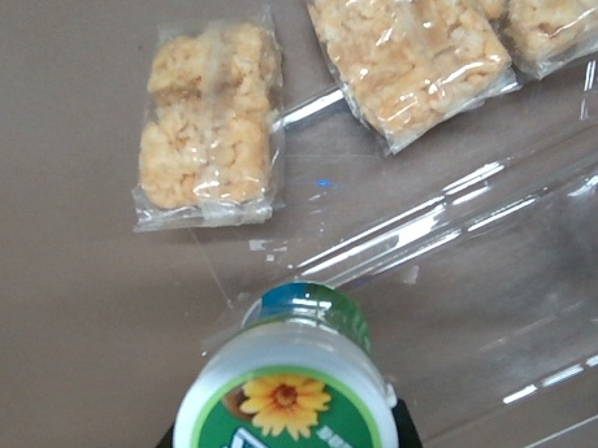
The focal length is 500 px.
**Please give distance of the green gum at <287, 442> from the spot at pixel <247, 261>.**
Between the green gum at <287, 442> and the spot at pixel <247, 261>, the distance is 0.181 meters.

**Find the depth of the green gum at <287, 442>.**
In this image, the depth of the green gum at <287, 442> is roughly 0.115 meters.

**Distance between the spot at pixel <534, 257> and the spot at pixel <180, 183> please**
In the real scene, the spot at pixel <534, 257> and the spot at pixel <180, 183> are separated by 0.197 meters, point to point.

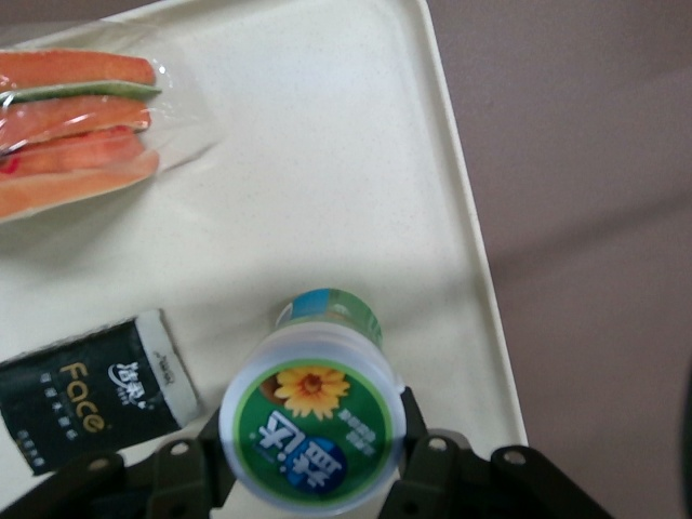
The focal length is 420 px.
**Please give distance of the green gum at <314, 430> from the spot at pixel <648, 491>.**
Between the green gum at <314, 430> and the spot at pixel <648, 491>, the distance is 0.202 meters.

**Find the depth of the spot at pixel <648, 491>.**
In this image, the depth of the spot at pixel <648, 491> is roughly 0.213 meters.

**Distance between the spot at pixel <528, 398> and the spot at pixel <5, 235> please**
In the real scene, the spot at pixel <528, 398> and the spot at pixel <5, 235> are separated by 0.266 meters, point to point.

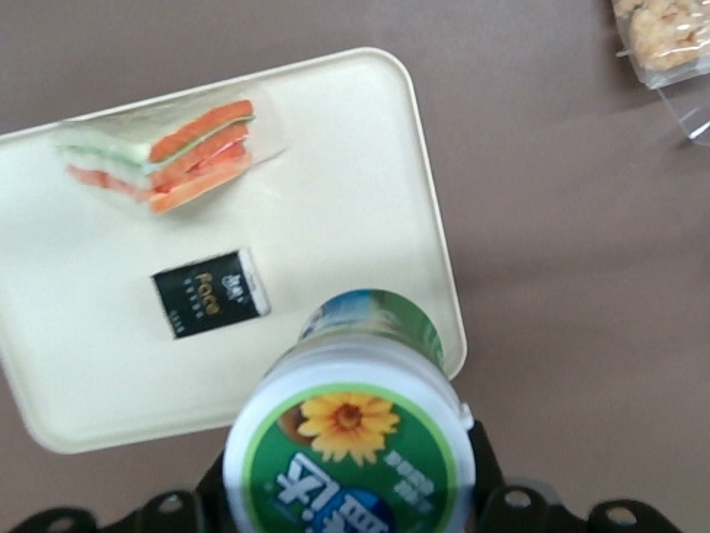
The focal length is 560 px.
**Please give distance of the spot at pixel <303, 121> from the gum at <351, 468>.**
Between the spot at pixel <303, 121> and the gum at <351, 468>, the distance is 0.344 meters.

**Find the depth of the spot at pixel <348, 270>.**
In this image, the depth of the spot at pixel <348, 270> is roughly 0.448 meters.

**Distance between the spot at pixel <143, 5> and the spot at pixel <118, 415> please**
In the real scene, the spot at pixel <143, 5> and the spot at pixel <118, 415> are separated by 0.336 meters, point to point.

